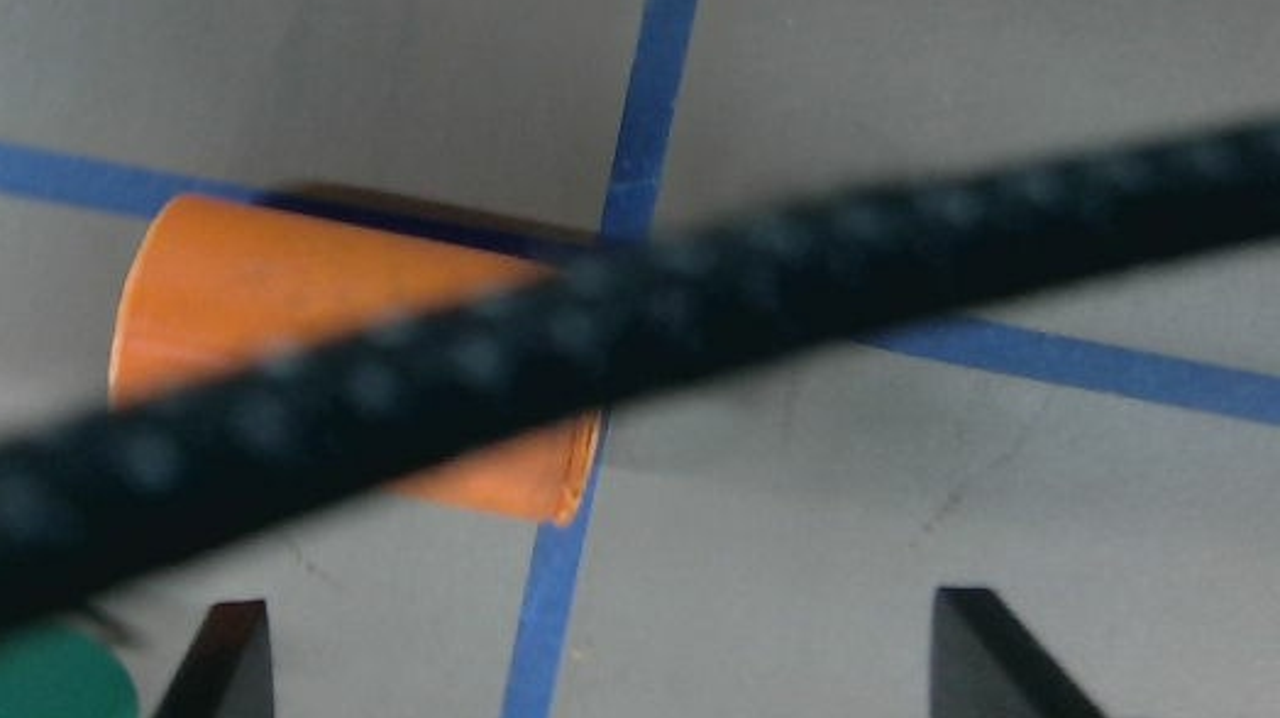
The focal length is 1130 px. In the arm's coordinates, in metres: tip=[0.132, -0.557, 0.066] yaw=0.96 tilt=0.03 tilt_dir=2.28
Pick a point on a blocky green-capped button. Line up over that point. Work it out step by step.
Blocky green-capped button: at (40, 692)
Where the gripper would land: (576, 526)
Gap right in the picture ≈ -0.100 m
Gap up in the picture ≈ -0.032 m
Picture right, in the arm's axes = (cos(yaw), sin(yaw)) = (cos(0.96), sin(0.96)) = (0.574, 0.819)
Picture up, in the arm's axes = (-sin(yaw), cos(yaw)) = (-0.819, 0.574)
Move = gap right × picture right + gap up × picture up = -0.100 × (0.574, 0.819) + (-0.032) × (-0.819, 0.574) = (-0.031, -0.100) m
Target = tip + move = (0.132, -0.557) + (-0.031, -0.100) = (0.101, -0.657) m
Length of the move = √((-0.031)² + (-0.100)²) = 0.105 m
Already lined up (within 0.02 m)? 0.105 ≥ 0.02, so no
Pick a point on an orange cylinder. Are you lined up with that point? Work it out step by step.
Orange cylinder: at (235, 286)
Where the gripper would land: (576, 526)
Gap right in the picture ≈ -0.058 m
Gap up in the picture ≈ 0.044 m
Picture right, in the arm's axes = (cos(yaw), sin(yaw)) = (cos(0.96), sin(0.96)) = (0.574, 0.819)
Picture up, in the arm's axes = (-sin(yaw), cos(yaw)) = (-0.819, 0.574)
Move = gap right × picture right + gap up × picture up = -0.058 × (0.574, 0.819) + 0.044 × (-0.819, 0.574) = (-0.069, -0.022) m
Target = tip + move = (0.132, -0.557) + (-0.069, -0.022) = (0.063, -0.579) m
Length of the move = √((-0.069)² + (-0.022)²) = 0.072 m
Lined up (within 0.02 m)? 0.072 ≥ 0.02, so no
